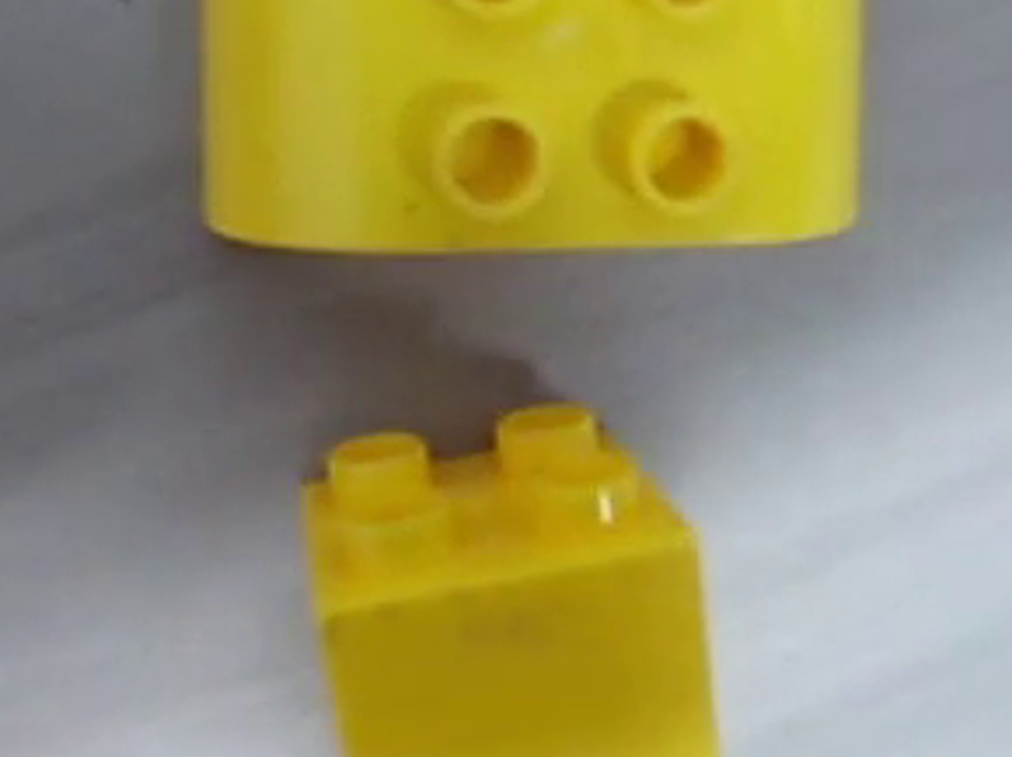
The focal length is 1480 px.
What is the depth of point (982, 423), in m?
0.150
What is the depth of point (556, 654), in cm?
11.3
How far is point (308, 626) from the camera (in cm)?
14.3
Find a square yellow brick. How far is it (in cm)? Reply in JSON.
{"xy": [511, 594], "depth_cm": 11.2}
